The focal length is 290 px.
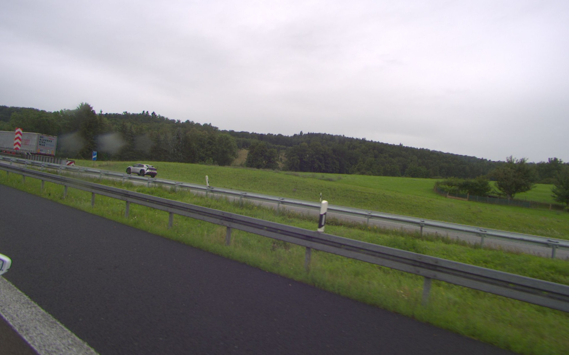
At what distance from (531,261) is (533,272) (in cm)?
95

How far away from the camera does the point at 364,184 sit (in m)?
44.7

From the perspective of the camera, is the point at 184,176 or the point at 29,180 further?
the point at 184,176

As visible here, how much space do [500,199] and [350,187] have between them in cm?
2295

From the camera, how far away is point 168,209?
7.40 metres

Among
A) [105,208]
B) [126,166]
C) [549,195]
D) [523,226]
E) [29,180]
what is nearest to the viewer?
[105,208]

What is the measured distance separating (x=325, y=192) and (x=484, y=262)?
28.4 metres

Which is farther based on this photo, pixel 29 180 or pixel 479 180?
pixel 479 180

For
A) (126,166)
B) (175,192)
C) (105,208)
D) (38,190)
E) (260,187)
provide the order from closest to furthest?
(105,208) → (38,190) → (175,192) → (260,187) → (126,166)

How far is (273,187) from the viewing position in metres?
37.6

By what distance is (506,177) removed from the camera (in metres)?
40.6

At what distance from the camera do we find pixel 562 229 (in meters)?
24.9

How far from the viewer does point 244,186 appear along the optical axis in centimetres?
3851

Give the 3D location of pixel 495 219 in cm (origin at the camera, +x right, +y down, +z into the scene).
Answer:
(1935, 299, 2693)

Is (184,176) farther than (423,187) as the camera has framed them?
No

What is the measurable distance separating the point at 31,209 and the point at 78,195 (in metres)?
3.58

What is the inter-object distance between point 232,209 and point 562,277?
9.50 metres

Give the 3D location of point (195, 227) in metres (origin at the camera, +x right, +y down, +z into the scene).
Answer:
(-2.61, 1.17, 8.45)

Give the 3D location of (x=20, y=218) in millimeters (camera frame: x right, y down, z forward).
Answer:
(-5991, 727, 6600)

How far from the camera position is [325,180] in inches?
1793

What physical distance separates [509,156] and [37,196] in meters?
56.6

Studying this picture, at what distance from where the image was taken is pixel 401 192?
35914mm

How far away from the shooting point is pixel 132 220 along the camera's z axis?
7.82 m
